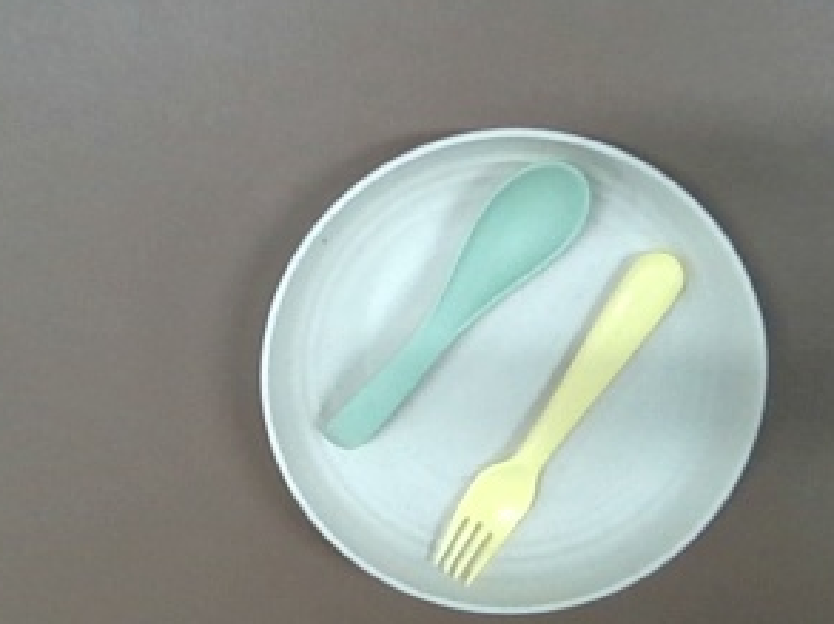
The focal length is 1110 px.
| the plate measured width | 7.9 inches. |
| the spoon at [533, 212] depth estimate | 16.8 inches. |
| the plate distance from lens | 18.2 inches. |
